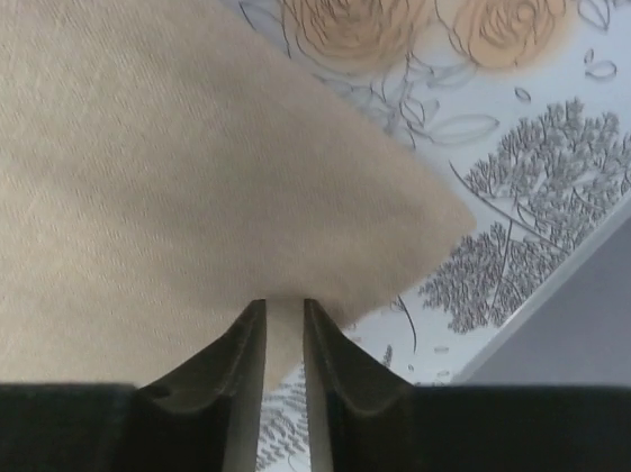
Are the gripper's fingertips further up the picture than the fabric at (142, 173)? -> no
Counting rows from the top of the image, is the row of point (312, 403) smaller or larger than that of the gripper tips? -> larger
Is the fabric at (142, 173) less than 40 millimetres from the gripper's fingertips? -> no
